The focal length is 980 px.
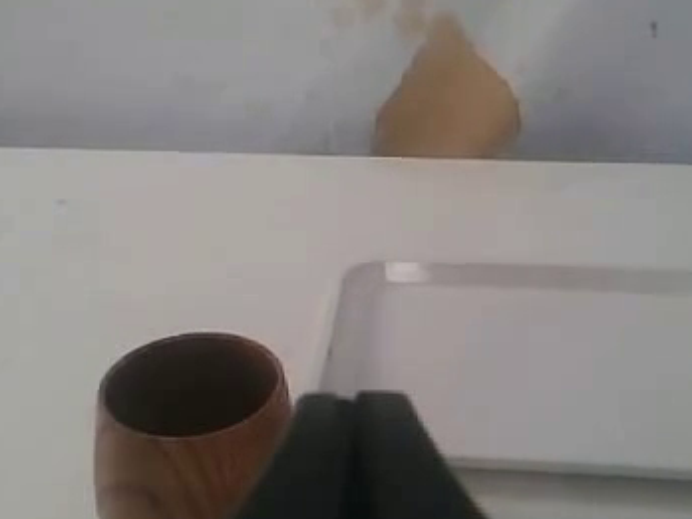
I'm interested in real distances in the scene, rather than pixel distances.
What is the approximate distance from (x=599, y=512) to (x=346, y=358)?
145 mm

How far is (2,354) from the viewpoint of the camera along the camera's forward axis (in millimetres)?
505

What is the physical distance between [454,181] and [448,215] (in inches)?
2.26

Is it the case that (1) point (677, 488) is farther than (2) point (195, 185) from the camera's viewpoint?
No

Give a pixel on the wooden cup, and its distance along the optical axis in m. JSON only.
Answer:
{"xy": [189, 442], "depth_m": 0.321}

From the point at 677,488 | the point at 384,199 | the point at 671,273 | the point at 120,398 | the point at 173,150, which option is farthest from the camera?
the point at 173,150

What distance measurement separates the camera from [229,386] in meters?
0.385

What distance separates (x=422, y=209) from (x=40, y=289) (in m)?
0.251

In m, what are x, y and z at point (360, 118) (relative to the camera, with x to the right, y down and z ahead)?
(0.012, -0.111, 0.761)

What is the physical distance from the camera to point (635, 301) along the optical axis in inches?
21.66

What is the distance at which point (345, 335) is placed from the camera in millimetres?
515

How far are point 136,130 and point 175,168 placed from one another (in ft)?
0.270

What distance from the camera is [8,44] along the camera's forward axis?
2.479ft

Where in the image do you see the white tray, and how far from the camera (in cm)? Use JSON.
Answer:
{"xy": [587, 370], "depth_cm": 49.1}

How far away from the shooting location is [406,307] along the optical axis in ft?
1.779

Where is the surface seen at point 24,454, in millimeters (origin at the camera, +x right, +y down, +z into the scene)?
(-141, 85, 437)

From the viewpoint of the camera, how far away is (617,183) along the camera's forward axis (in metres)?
0.702

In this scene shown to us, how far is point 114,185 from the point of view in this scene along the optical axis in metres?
0.692

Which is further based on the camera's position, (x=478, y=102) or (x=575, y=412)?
(x=478, y=102)
